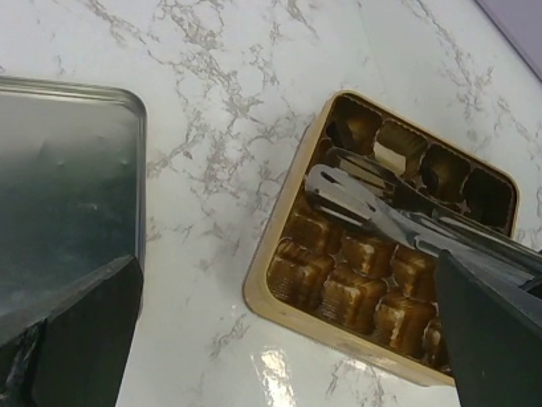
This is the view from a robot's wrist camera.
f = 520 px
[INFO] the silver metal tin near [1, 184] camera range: 0.36 m
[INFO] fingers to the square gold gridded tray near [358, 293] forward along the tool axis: 0.12 m
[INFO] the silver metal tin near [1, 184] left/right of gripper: Left
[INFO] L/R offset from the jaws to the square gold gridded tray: 0.05 m to the right
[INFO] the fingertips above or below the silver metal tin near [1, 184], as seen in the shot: Below
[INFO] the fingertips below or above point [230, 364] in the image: Above
